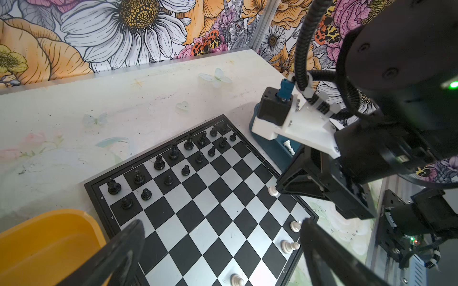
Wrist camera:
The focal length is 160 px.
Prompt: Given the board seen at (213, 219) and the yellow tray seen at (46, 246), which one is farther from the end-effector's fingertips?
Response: The yellow tray.

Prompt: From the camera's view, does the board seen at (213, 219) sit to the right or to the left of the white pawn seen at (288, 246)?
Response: Left.

